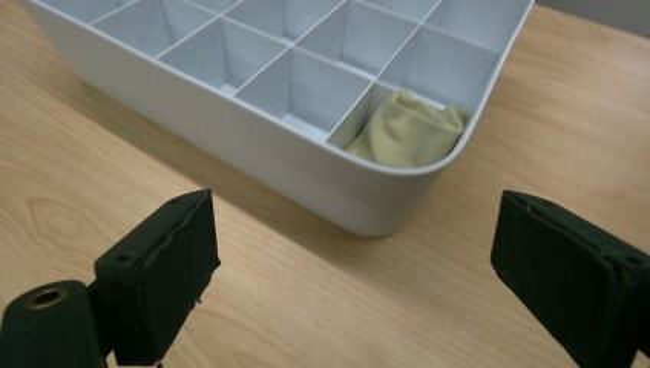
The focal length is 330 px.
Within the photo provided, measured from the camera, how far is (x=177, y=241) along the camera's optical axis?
72mm

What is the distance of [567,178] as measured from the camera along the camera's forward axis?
240 millimetres

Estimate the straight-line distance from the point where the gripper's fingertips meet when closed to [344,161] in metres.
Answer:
0.034

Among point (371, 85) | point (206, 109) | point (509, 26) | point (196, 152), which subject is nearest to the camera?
point (206, 109)

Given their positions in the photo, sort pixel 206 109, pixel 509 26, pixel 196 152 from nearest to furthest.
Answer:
pixel 206 109 → pixel 196 152 → pixel 509 26

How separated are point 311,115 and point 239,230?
10.3 centimetres

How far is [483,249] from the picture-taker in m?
0.205

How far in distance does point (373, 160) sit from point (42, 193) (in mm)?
212

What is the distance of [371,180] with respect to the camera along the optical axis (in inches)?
5.72

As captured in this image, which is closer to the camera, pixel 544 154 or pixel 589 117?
pixel 544 154

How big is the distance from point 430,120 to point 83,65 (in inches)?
9.40

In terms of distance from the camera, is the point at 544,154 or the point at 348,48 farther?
the point at 348,48

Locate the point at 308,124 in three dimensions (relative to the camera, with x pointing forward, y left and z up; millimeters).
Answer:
(253, 12, 44)

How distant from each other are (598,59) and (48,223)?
1.578 ft

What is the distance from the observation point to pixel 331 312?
181 millimetres

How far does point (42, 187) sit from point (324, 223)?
0.185 metres

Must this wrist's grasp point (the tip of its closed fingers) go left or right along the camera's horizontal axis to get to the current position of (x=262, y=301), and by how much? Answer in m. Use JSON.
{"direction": "left", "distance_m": 0.042}

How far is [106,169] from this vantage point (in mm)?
226

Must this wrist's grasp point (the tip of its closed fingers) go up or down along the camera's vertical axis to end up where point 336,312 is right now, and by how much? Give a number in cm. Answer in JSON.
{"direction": "down", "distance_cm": 6.3}

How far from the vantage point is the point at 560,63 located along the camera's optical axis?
0.320 m

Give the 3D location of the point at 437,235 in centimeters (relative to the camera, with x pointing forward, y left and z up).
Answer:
(20.9, -7.1, -3.3)

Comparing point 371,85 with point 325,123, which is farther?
point 325,123

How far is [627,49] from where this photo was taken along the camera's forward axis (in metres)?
0.340

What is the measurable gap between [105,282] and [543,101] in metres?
0.335

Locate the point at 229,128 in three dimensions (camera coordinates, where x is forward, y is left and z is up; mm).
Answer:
(178, 51, 30)

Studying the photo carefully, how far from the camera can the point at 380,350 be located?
0.562 ft

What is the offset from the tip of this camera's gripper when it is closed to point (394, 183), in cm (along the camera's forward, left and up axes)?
(3.1, -2.1, 0.7)
